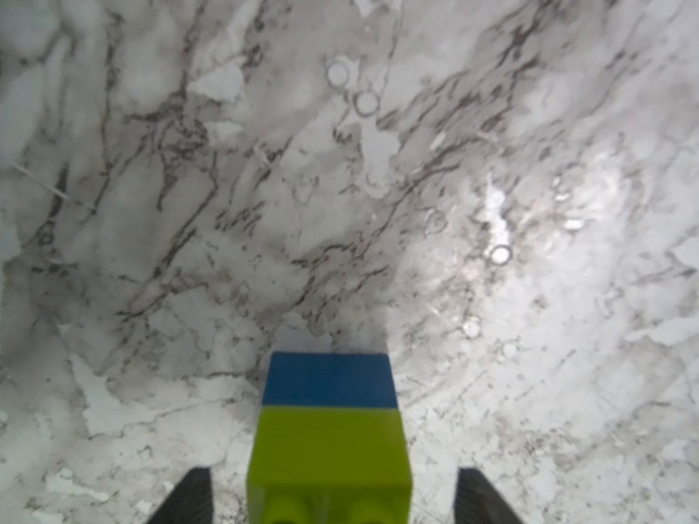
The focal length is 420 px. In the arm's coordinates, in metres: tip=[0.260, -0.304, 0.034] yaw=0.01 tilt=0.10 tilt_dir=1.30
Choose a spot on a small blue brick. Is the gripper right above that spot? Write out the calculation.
Small blue brick: at (310, 380)
Going straight down, the gripper lands at: (326, 489)
Offset right in the image ~ -0.003 m
Offset up in the image ~ 0.018 m
Image right, in the arm's axes = (cos(yaw), sin(yaw)) = (cos(0.01), sin(0.01)) = (1.000, 0.010)
Image up, in the arm's axes = (-sin(yaw), cos(yaw)) = (-0.010, 1.000)
Move = offset right * image right + offset up * image up = -0.003 * (1.000, 0.010) + 0.018 * (-0.010, 1.000) = (-0.003, 0.018) m
Target = tip + move = (0.260, -0.304) + (-0.003, 0.018) = (0.257, -0.286) m
Length of the move = sqrt((-0.003)**2 + 0.018**2) = 0.018 m
Lined up (within 0.02 m)? 0.018 < 0.02, so yes
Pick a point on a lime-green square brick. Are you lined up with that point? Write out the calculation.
Lime-green square brick: at (331, 476)
Going straight down, the gripper lands at: (326, 489)
Offset right in the image ~ 0.001 m
Offset up in the image ~ 0.017 m
Image right, in the arm's axes = (cos(yaw), sin(yaw)) = (cos(0.01), sin(0.01)) = (1.000, 0.010)
Image up, in the arm's axes = (-sin(yaw), cos(yaw)) = (-0.010, 1.000)
Move = offset right * image right + offset up * image up = 0.001 * (1.000, 0.010) + 0.017 * (-0.010, 1.000) = (0.001, 0.017) m
Target = tip + move = (0.260, -0.304) + (0.001, 0.017) = (0.261, -0.287) m
Length of the move = sqrt(0.001**2 + 0.017**2) = 0.017 m
Lined up (within 0.02 m)? 0.017 < 0.02, so yes
